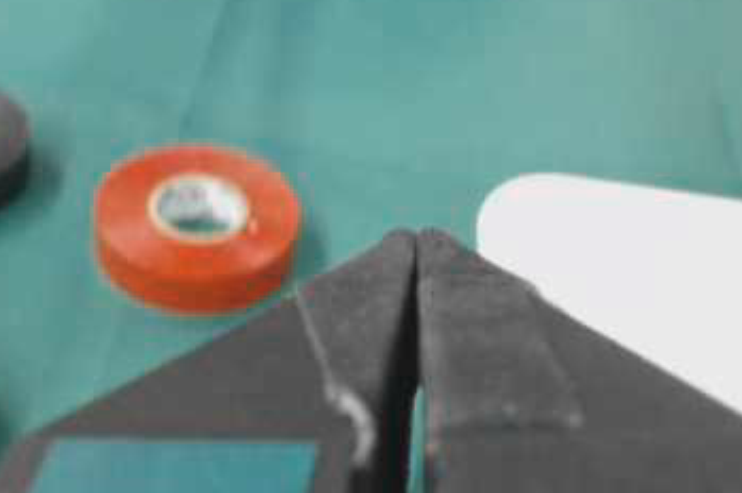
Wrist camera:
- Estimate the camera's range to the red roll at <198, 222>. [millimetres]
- 512 millimetres.
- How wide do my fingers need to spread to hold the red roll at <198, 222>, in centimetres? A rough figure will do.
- 7 centimetres.
